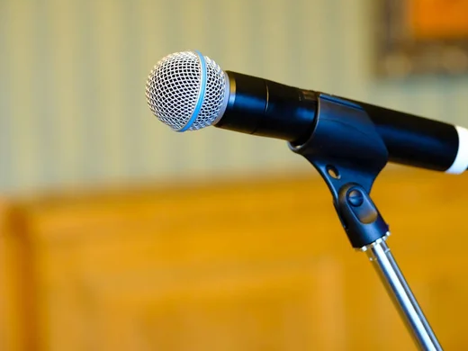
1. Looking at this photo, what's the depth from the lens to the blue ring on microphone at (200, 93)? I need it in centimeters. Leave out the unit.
55.3
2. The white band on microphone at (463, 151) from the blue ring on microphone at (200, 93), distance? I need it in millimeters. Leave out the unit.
230
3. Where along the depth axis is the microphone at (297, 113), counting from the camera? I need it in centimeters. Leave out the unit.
59.8
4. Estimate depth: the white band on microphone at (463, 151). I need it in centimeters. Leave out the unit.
67.7
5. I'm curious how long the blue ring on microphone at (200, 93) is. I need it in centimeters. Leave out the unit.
4.7
